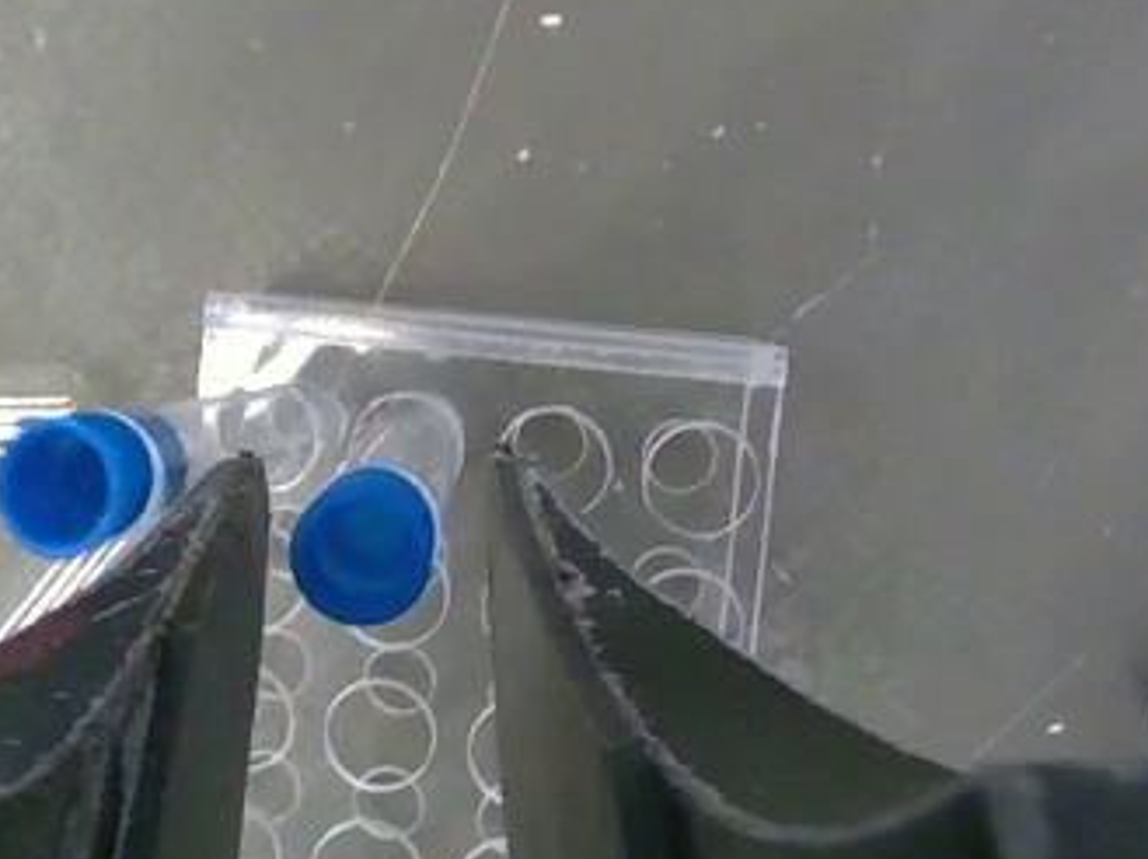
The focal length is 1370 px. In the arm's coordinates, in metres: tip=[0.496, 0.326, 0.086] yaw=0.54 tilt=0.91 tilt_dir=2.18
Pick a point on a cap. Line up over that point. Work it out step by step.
Cap: pixel (361, 549)
Going straight down, the gripper lands at: (377, 487)
Error right in the image ≈ -0.001 m
Error up in the image ≈ -0.006 m
Image right, in the arm's axes = (cos(yaw), sin(yaw)) = (cos(0.54), sin(0.54)) = (0.858, 0.514)
Image up, in the arm's axes = (-sin(yaw), cos(yaw)) = (-0.514, 0.858)
Move = error right * image right + error up * image up = -0.001 * (0.858, 0.514) + (-0.006) * (-0.514, 0.858) = (0.002, -0.006) m
New position = tip + move = (0.496, 0.326) + (0.002, -0.006) = (0.498, 0.320) m
Length of the move = sqrt(0.002^2 + (-0.006)^2) = 0.006 m
Already lined up (within 0.02 m)? 0.006 < 0.02, so yes
